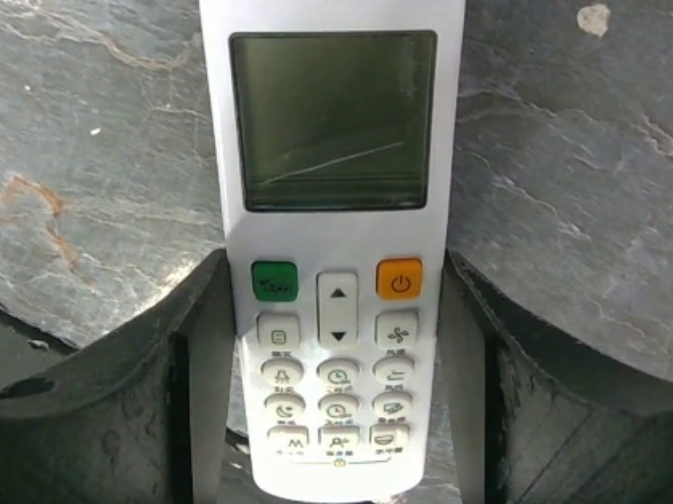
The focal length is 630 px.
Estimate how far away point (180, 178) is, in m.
0.15
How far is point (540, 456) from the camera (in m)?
0.07
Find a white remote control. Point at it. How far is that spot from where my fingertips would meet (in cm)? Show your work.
Where the fingertips would meet: pixel (336, 264), depth ~ 14.9 cm
White remote control: pixel (333, 29), depth ~ 10.8 cm
Ahead = object depth - fingertip depth = 10.8 - 14.9 = -4.1 cm
Right of the fingertips ~ 0.0 cm
Down from the fingertips ~ -4.5 cm
Distance = sqrt(ahead**2 + right**2 + down**2) = sqrt((-4.1)**2 + 0.0**2 + (-4.5)**2) = 6.1 cm
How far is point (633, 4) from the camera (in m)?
0.13
